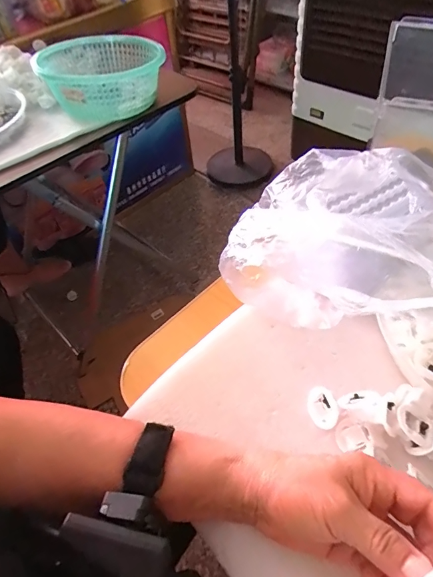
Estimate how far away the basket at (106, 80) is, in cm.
74.8
